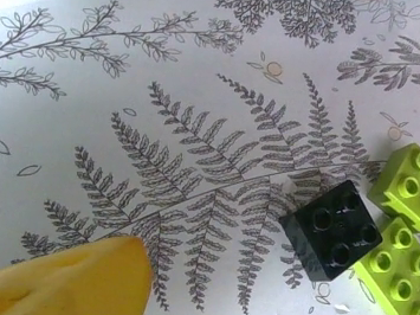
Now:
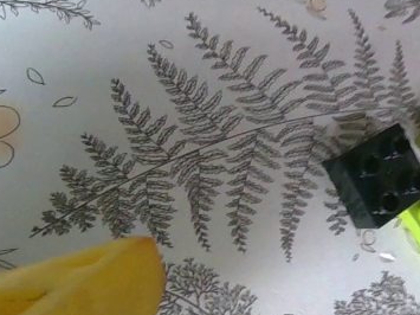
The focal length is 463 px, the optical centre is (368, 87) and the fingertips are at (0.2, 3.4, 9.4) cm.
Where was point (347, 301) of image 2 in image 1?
out of view
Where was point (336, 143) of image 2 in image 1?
[292, 200]
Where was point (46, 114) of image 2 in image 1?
[10, 183]
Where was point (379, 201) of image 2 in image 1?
[331, 254]
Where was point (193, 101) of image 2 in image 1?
[154, 164]
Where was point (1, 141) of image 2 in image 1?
out of view
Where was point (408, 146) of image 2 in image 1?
[359, 200]
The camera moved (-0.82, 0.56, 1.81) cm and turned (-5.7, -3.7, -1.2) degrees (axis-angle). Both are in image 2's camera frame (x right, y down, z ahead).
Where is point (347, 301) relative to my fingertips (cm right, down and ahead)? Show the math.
Same point in image 1: out of view, so can't triangulate
Depth ≈ 18.1 cm
Right of the camera = (x − centre x) × depth ÷ focal length = (347 − 368) × 18.1 ÷ 463 = -0.8 cm
Down from the camera = (y − centre y) × depth ÷ focal length = (301 − 87) × 18.1 ÷ 463 = 8.4 cm
From the fingertips = (right, down, depth) − fingertips = (-0.8, 8.4, 18.1) − (0.2, 3.4, 9.4) = (-1.0, 5.0, 8.7) cm
Is that point where the fingertips would close? no
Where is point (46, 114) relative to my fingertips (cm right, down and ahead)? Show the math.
Same point in image 1: (10, 183)
Lens distortion: small, but there's too little parallax to triangulate reliably
Depth ≈ 15.1 cm
Right of the camera = (x − centre x) × depth ÷ focal length = (46 − 368) × 15.1 ÷ 463 = -10.5 cm
Down from the camera = (y − centre y) × depth ÷ focal length = (114 − 87) × 15.1 ÷ 463 = 0.9 cm
From the fingertips = (right, down, depth) − fingertips = (-10.5, 0.9, 15.1) − (0.2, 3.4, 9.4) = (-10.7, -2.5, 5.7) cm
Is that point where the fingertips would close? no
